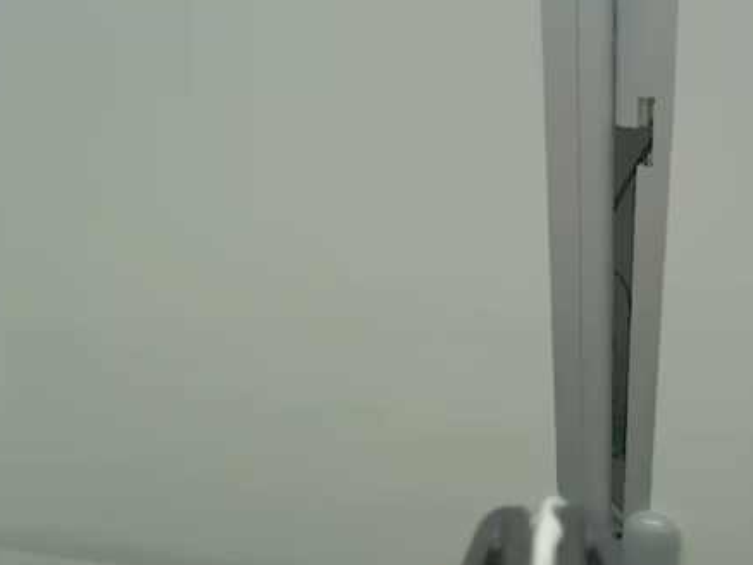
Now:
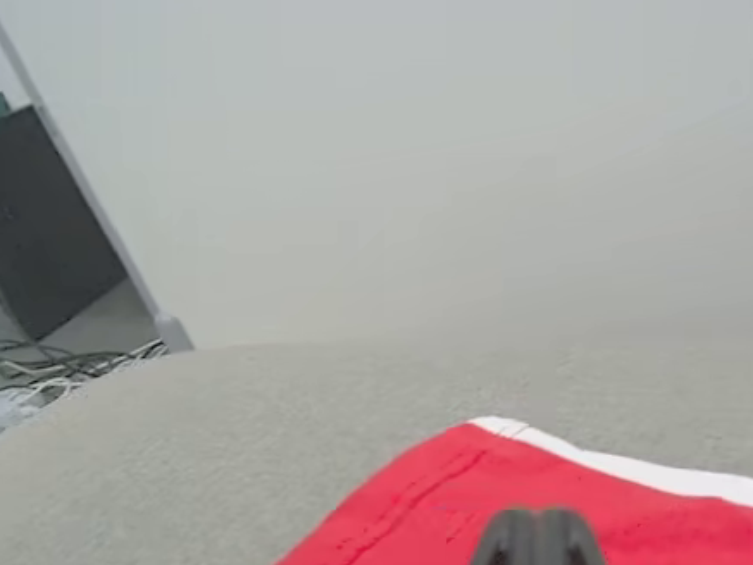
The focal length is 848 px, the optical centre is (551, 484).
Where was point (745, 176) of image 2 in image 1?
[299, 353]
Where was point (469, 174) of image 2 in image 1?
[5, 299]
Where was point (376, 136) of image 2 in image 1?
out of view
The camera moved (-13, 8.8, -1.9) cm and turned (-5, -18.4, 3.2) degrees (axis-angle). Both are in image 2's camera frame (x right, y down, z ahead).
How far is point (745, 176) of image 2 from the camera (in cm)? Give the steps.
Match in image 1: (299, 353)
Lens distortion: small
Corrected for the turn = (299, 353) rotated by (5, 18.4, -3.2) degrees = (568, 289)
Parallax in x = 568 - 745 = -177 px
Pixels from centre = 568 - 551 = 17 px
Depth = (focal length * move right - pixels from centre * move ahead) / parallax = (848 * (-13) - 17 * (-1.9)) / (-177) = (-11024 - (-32.3)) / (-177) = -10991.7 / (-177) = 62.1 cm
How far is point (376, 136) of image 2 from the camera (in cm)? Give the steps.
Match in image 1: out of view, so can't triangulate
Depth by eye ≈ 75.3 cm
